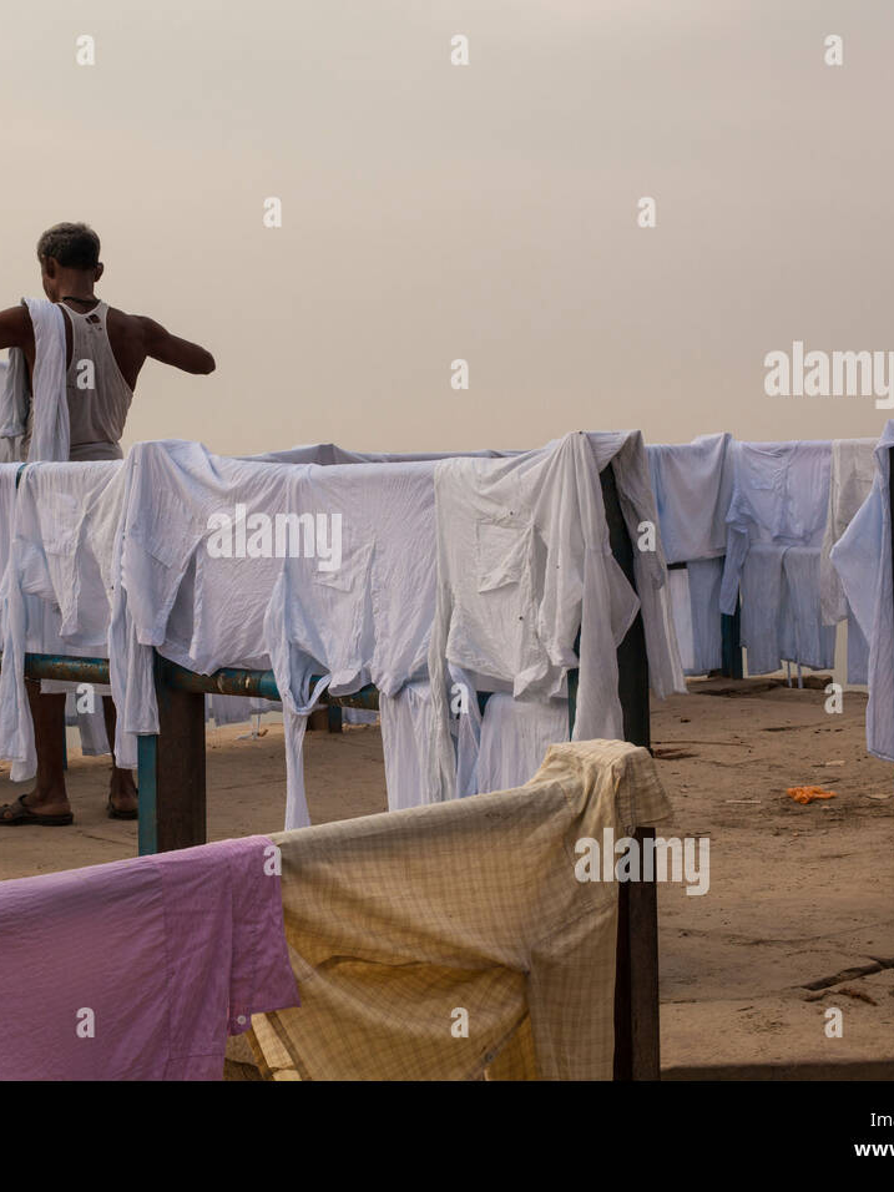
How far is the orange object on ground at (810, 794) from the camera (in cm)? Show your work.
Endpoints: (787, 797), (835, 793)
Physical span ~ 19.9 cm
Apparent span = sqrt((835 - 787)**2 + (797 - 793)**2) = 48 px
Focal length ~ 1730 px
Distance from the camera = focal length * physical span / apparent span = 1730 * 19.9 / 48 = 717.2 cm
